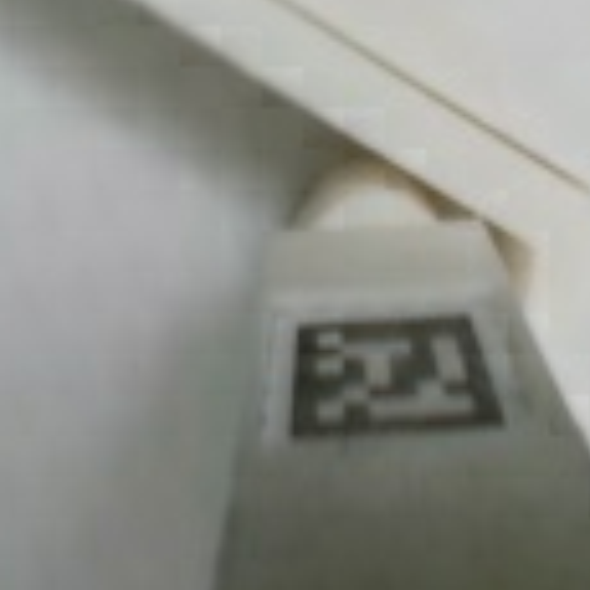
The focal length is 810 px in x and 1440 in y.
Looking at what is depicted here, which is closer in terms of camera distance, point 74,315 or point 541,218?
point 541,218

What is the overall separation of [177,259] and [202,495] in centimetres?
2.6

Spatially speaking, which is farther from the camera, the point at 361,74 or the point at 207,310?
the point at 207,310

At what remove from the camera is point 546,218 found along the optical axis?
11.6cm

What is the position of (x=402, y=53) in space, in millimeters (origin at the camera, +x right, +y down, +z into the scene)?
(15, -19, 115)

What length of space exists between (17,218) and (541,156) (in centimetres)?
9.2

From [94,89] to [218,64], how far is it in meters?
0.022

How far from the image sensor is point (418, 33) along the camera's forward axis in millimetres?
114

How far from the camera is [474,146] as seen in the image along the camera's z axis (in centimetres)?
11.6

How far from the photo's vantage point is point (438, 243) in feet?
0.392

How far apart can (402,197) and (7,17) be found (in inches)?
2.82

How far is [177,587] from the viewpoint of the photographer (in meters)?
0.156

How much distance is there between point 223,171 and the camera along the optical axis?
146 millimetres

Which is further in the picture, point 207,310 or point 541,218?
point 207,310

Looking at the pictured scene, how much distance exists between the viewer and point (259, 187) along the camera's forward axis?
5.72 inches

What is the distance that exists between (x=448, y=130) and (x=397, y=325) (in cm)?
2.9

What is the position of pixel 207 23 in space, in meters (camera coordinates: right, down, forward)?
(-0.012, -0.022, 0.117)

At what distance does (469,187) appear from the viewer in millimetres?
116

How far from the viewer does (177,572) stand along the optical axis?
0.509ft

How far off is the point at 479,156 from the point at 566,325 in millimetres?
19

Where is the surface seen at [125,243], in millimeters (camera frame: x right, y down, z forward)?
(-30, -5, 148)
